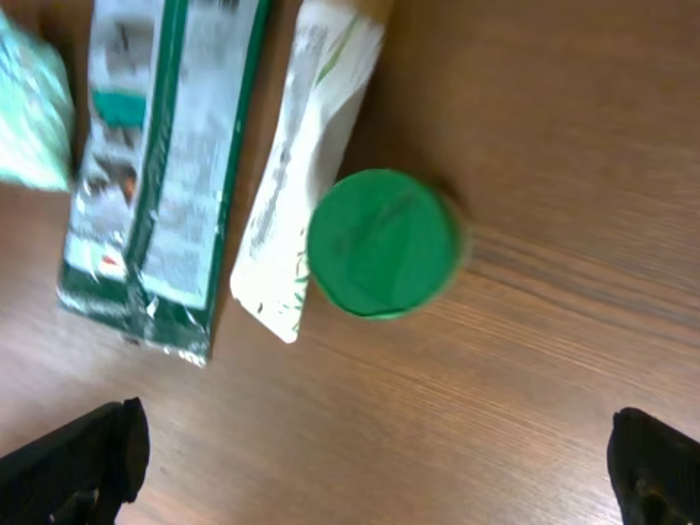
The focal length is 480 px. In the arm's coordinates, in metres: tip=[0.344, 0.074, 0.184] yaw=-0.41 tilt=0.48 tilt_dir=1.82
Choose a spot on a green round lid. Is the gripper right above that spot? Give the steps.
Green round lid: pixel (385, 234)
Where the gripper would land: (468, 304)
Offset right in the picture: about -0.027 m
Offset up in the picture: about 0.040 m
Picture right, in the arm's axes = (cos(yaw), sin(yaw)) = (cos(-0.41), sin(-0.41)) = (0.917, -0.399)
Picture up, in the arm's axes = (-sin(yaw), cos(yaw)) = (0.399, 0.917)
Move = offset right * picture right + offset up * picture up = -0.027 * (0.917, -0.399) + 0.040 * (0.399, 0.917) = (-0.009, 0.047) m
Goal = tip + move = (0.344, 0.074) + (-0.009, 0.047) = (0.335, 0.121) m
Length of the move = sqrt((-0.009)^2 + 0.047^2) = 0.048 m
Lined up (within 0.02 m)? 0.048 >= 0.02, so no
